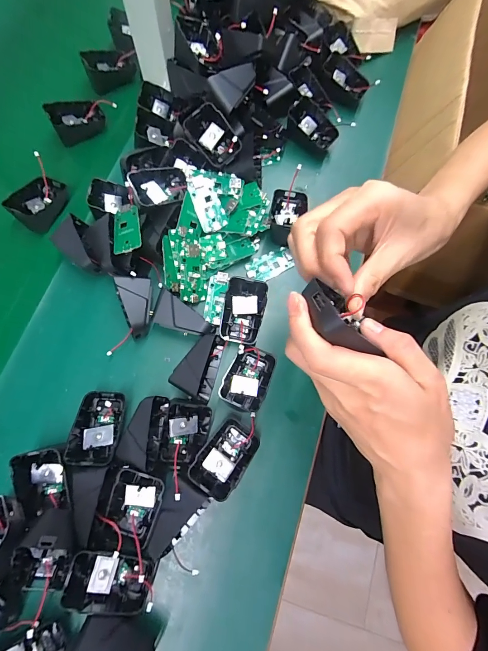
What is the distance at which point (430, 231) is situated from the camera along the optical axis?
0.216 m

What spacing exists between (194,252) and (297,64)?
1.056 feet

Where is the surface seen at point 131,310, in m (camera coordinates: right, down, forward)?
(-0.118, -0.016, 0.335)

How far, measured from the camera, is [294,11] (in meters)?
0.471

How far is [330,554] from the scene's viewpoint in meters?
1.001

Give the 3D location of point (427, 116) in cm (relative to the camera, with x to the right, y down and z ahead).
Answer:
(24.3, -27.8, 42.7)

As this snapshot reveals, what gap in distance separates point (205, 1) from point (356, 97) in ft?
0.772

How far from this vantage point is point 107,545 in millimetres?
291

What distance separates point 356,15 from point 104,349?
0.608m

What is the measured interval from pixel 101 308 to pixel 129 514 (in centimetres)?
22.2

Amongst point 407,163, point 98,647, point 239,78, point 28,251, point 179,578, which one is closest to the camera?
point 98,647

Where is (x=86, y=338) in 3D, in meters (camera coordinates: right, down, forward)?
(-0.182, 0.015, 0.373)

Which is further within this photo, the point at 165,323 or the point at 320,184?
the point at 320,184

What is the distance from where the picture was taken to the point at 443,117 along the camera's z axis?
0.392 meters

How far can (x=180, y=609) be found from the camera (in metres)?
0.299

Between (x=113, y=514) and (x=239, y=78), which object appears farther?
(x=239, y=78)

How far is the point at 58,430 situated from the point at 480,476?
0.373 metres

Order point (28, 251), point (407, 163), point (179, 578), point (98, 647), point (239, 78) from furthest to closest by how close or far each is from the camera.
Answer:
point (28, 251), point (407, 163), point (239, 78), point (179, 578), point (98, 647)

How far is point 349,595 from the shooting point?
96.5cm

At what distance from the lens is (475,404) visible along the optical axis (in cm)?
24.3

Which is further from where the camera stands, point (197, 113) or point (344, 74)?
point (344, 74)

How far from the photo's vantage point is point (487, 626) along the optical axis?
210 mm

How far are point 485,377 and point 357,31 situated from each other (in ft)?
1.739
